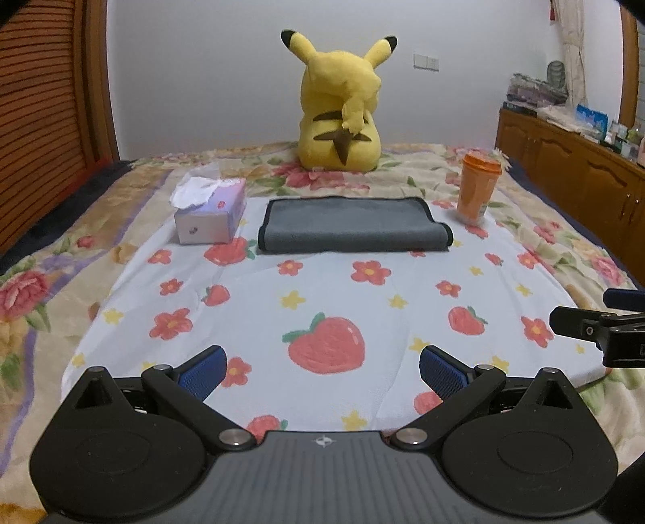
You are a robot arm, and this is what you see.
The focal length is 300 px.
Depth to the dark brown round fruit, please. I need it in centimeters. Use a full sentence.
I can't tell, because I don't see any dark brown round fruit.

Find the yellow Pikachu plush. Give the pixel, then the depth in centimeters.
<343, 109>, 66.8 cm

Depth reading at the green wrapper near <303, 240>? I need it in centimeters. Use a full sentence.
This photo doesn't show any green wrapper.

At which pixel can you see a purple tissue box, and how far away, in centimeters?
<210, 216>, 41.5 cm

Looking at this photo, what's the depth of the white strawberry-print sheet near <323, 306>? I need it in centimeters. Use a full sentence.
The range from the camera to the white strawberry-print sheet near <323, 306> is 34.0 cm.

